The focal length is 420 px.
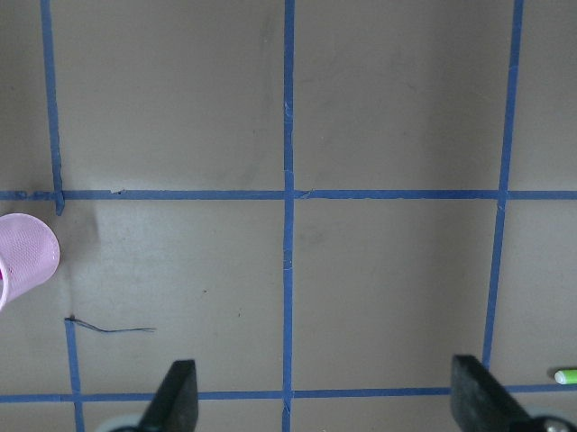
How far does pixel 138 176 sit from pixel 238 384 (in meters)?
0.266

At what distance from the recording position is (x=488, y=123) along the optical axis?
45.2 centimetres

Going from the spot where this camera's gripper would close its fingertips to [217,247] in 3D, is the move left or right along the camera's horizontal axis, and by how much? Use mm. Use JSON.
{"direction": "left", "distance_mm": 92}

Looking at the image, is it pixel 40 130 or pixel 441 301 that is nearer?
pixel 40 130

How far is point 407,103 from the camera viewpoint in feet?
1.461

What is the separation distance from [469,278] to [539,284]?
8.5cm

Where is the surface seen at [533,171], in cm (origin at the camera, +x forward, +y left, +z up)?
(46.3, -26.9, 5.0)

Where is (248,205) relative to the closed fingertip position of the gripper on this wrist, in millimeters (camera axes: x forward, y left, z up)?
(298, 58, 69)

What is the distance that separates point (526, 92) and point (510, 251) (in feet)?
0.579

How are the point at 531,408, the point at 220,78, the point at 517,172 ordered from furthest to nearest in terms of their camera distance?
the point at 531,408 → the point at 517,172 → the point at 220,78

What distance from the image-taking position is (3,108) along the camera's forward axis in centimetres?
43.0

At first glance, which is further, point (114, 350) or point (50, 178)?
point (114, 350)

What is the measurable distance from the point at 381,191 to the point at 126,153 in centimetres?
27.7

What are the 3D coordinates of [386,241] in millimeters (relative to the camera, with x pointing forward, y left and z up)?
(471, -108, -29)

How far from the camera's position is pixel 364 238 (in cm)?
47.0

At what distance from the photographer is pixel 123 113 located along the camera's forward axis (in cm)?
43.6

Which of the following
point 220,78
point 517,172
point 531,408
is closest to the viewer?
point 220,78

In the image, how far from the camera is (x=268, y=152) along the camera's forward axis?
449mm

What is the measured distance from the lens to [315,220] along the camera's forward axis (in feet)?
1.523

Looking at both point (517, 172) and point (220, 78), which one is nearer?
point (220, 78)

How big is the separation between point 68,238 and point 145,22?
0.243 meters

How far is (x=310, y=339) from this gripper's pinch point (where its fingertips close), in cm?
34.0

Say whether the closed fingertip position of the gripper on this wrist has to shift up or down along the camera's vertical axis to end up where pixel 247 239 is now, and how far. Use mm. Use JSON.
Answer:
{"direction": "up", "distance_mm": 31}

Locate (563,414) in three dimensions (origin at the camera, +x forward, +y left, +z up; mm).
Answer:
(520, -342, -249)

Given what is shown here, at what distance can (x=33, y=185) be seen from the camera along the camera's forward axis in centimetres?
44.5

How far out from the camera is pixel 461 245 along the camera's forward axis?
476mm

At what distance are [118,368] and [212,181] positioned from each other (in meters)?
0.246
